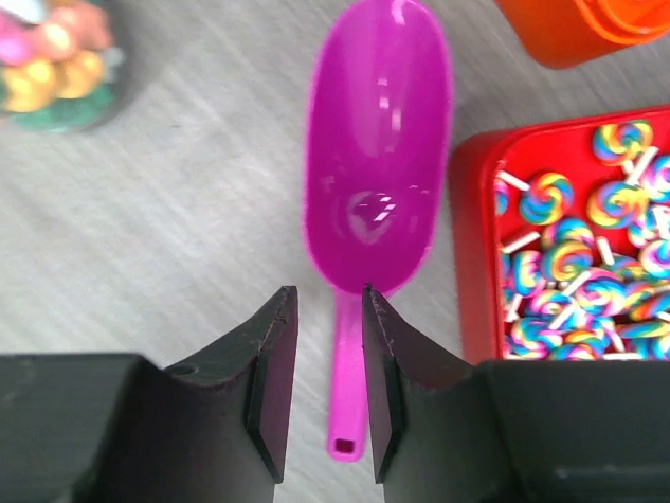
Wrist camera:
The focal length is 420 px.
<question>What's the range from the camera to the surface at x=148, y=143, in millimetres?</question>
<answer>212 millimeters</answer>
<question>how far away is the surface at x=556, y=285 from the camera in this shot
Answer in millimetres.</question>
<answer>222 millimeters</answer>
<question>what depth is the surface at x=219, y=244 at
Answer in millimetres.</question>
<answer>225 millimeters</answer>
